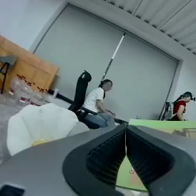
How much larger is the depth of the point at (38, 13) than that of the book at (183, 126)? A rough figure will do.
Answer:
172 cm
How far would I have to move to get from the book at (183, 126) to the point at (174, 47) in a straight line? A rough figure will do.
Answer:
271 cm
Give me the direct distance from the point at (124, 8) to the point at (121, 113). A rough figure will do.
Answer:
239 cm
From this vantage point, how far off is the point at (121, 113)? A rough figure will do.
Answer:
236 cm
does the point at (124, 8) sit closer to the lens than the point at (192, 29) does
Answer yes or no.
Answer:
No
